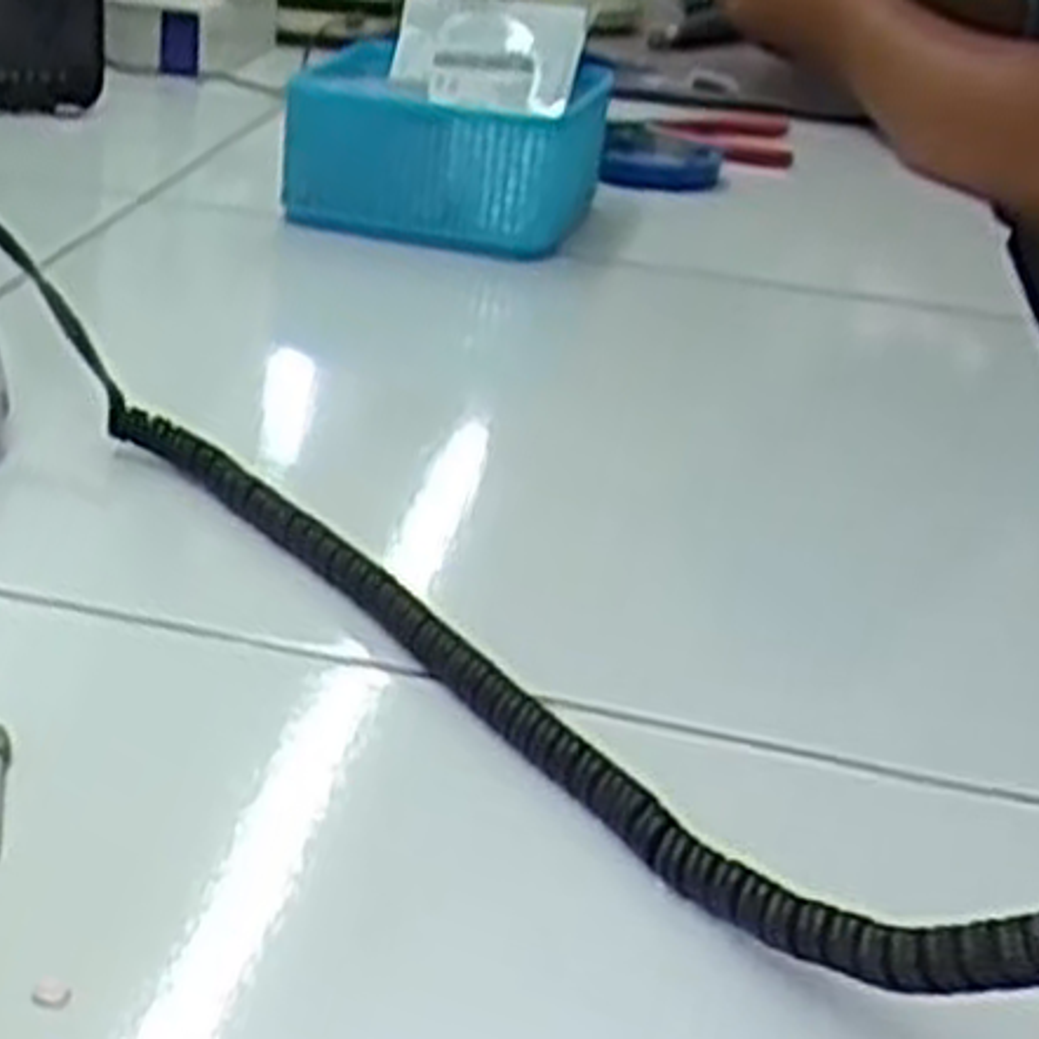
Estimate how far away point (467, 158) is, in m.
0.799
